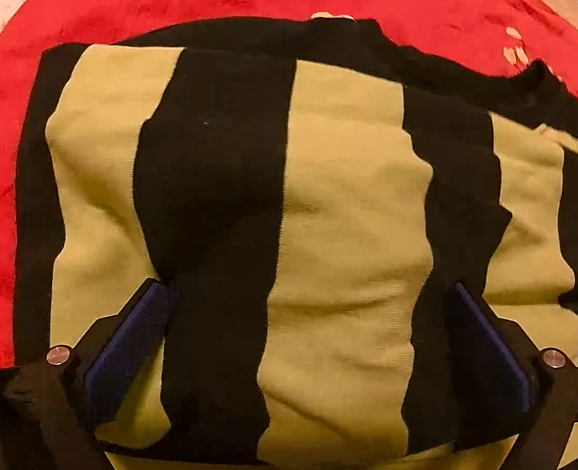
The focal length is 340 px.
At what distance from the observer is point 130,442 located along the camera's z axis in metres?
0.082

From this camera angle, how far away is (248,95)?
102 millimetres

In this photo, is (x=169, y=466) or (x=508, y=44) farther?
(x=508, y=44)

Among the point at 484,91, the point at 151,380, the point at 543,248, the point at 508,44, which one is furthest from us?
the point at 508,44

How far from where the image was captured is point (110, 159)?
3.57 inches

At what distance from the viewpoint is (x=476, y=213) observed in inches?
4.19

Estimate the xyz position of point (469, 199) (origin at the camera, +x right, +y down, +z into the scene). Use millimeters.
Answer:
(62, -11, 106)

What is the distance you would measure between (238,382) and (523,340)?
0.078m

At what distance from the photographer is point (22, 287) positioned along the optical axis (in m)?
0.092

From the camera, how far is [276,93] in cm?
10.3

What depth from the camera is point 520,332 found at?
7.6 cm

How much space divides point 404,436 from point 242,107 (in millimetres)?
113

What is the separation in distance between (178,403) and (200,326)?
25 millimetres

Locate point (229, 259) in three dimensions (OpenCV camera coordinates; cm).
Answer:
(-1.7, 0.7, 9.7)

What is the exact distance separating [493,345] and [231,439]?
0.249 ft

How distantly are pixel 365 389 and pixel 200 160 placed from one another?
0.079m

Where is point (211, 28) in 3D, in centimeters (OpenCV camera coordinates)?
(-3.8, -9.6, 13.8)

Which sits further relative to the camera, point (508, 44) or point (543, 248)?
point (508, 44)

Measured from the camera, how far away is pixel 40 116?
0.337 ft

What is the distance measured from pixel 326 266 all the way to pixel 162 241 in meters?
0.048

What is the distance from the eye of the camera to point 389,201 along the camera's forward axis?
97 mm

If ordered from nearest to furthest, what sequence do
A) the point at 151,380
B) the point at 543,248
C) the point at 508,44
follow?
1. the point at 151,380
2. the point at 543,248
3. the point at 508,44

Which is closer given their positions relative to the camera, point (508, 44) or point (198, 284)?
point (198, 284)
